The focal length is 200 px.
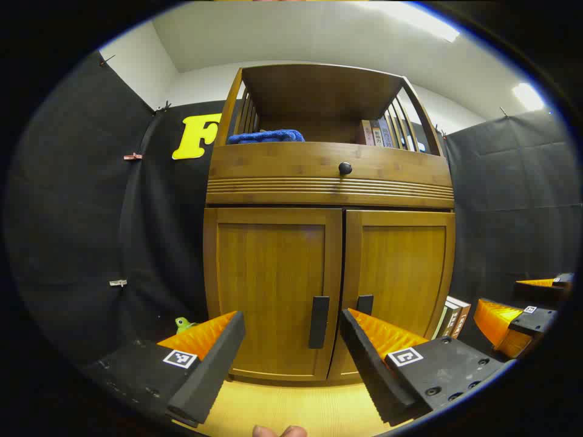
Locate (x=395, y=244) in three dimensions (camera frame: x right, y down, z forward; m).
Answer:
(0.213, 0.060, 0.354)

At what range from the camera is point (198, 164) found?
83.3cm

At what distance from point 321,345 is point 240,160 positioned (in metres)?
0.476

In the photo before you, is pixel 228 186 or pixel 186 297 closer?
pixel 228 186

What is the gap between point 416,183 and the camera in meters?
0.355

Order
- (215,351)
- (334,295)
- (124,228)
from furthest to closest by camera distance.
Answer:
(124,228) > (334,295) > (215,351)

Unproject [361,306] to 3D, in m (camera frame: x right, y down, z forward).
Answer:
(0.137, 0.194, 0.326)

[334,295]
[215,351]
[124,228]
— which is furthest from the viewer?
[124,228]

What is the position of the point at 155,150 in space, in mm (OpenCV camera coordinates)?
(-741, -423, 808)

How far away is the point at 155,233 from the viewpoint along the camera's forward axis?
30.87 inches

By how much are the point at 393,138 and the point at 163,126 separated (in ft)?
3.900

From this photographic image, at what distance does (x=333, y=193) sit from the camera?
36.8 centimetres

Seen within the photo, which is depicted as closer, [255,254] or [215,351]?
[215,351]

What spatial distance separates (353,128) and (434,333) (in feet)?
3.139

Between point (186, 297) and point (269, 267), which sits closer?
point (269, 267)

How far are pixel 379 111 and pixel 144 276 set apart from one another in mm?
1453

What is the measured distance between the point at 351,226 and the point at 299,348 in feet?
1.100

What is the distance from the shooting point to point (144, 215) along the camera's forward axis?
2.543 feet

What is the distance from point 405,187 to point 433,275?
236 millimetres

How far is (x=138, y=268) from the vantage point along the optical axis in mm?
734

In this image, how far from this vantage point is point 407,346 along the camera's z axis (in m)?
0.071

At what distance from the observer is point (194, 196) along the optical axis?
0.821m

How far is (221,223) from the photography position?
378mm
